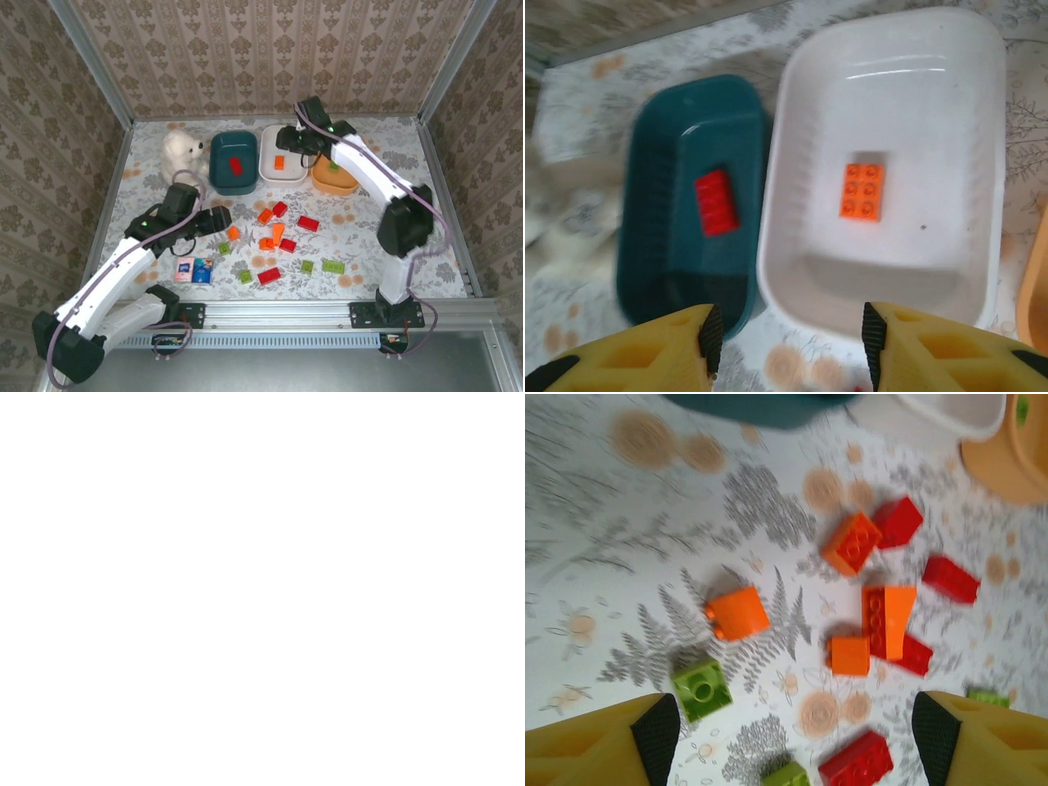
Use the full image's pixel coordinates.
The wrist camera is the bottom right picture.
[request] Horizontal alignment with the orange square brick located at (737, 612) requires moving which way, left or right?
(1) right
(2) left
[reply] 2
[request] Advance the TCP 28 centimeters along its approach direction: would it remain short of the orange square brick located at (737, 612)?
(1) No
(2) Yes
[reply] 1
